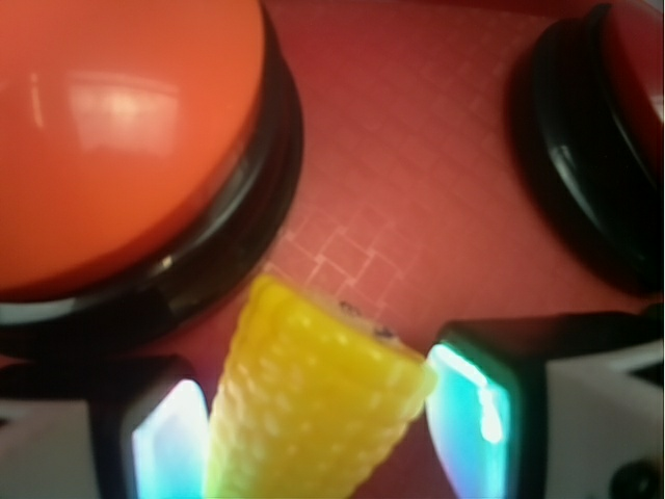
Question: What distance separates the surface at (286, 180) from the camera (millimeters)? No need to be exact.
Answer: 66 millimetres, roughly.

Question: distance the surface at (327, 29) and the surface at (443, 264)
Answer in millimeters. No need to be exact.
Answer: Approximately 68 millimetres.

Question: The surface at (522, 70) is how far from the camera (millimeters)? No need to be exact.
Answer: The surface at (522, 70) sits about 95 millimetres away.

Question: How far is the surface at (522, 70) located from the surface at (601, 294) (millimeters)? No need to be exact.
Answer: 67 millimetres

